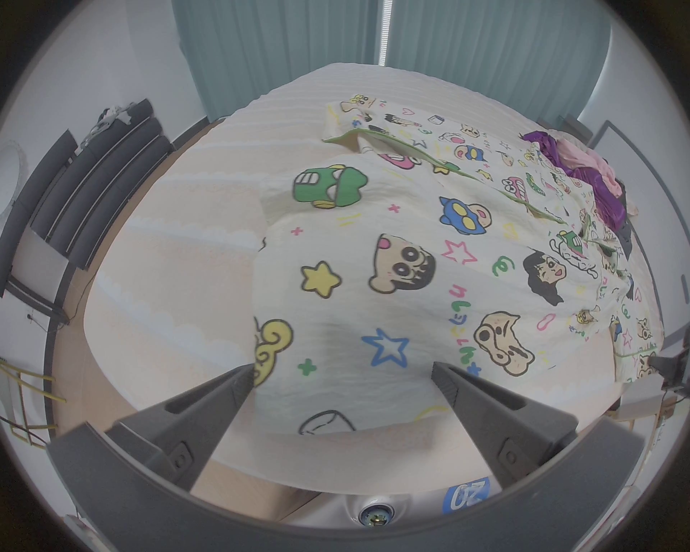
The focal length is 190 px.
<question>Does the point at (340, 235) fall at a range of less than 0.2 m from the camera? (Y/N)</question>
<answer>Y.</answer>
<question>how far away is the point at (353, 342) from the camera in this shot
A rough figure will do.</question>
<answer>Roughly 0.09 m.</answer>
<question>For this image, determine the depth of the point at (343, 249). A rough figure will do.</question>
<answer>Roughly 0.11 m.</answer>
<question>What's the camera depth reading for the point at (488, 147)? A rough figure will do.</question>
<answer>Roughly 0.23 m.</answer>
<question>which one is more distant the point at (429, 245) or the point at (306, 344)</question>
<answer>The point at (429, 245).</answer>
<question>The point at (370, 446) to the point at (429, 245), how far? A rough figure will do.</question>
<answer>Roughly 0.12 m.</answer>
